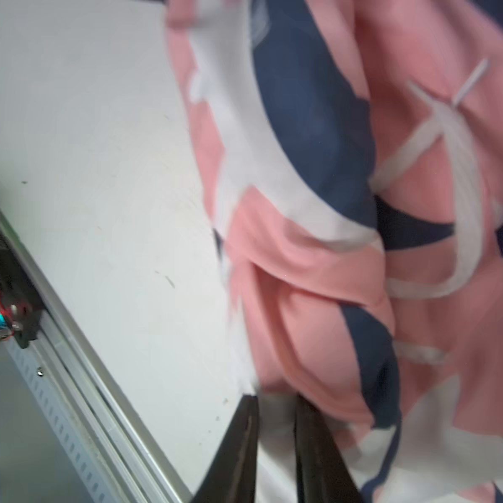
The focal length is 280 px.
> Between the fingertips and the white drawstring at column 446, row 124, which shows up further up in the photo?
the white drawstring at column 446, row 124
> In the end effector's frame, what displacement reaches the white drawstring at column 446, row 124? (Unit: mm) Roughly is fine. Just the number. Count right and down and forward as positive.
53, -81, 31
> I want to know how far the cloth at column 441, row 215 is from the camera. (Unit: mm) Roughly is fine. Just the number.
93
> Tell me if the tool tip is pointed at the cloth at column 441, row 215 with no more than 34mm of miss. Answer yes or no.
no
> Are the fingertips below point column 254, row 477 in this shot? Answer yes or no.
no
